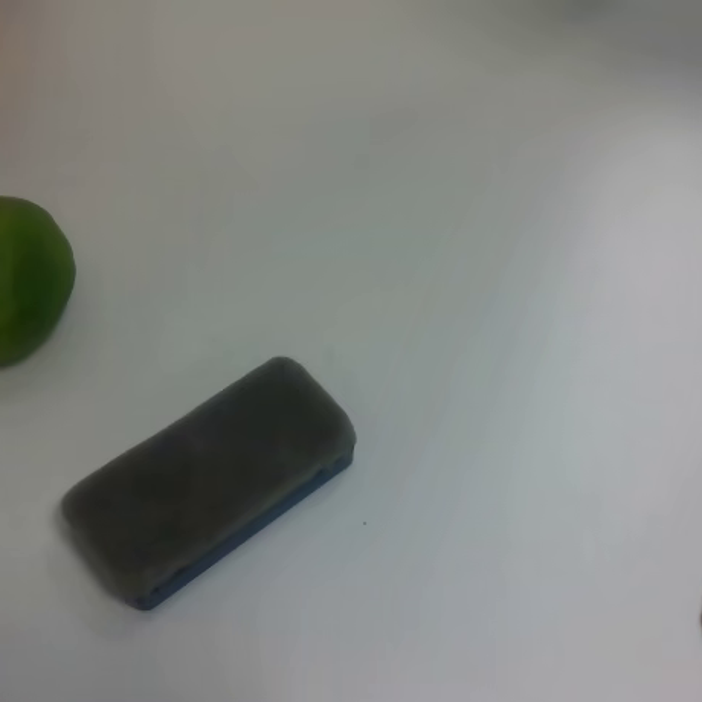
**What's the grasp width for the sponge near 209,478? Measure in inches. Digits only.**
1.9

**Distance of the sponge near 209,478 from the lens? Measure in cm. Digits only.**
31.2

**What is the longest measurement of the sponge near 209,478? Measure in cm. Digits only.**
10.0

